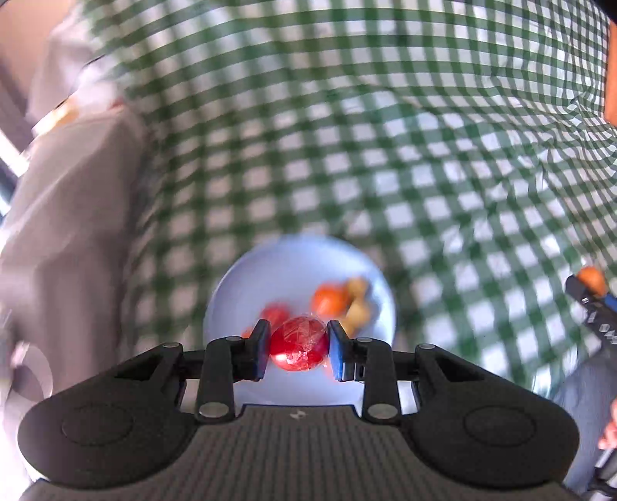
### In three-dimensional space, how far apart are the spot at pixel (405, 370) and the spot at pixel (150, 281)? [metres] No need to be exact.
Approx. 0.35 metres.

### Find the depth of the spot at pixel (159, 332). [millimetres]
Approx. 310 millimetres.

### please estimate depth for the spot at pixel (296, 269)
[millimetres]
Approx. 335 millimetres.

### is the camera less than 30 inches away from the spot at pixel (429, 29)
Yes.

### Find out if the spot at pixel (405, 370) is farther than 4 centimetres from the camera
Yes.

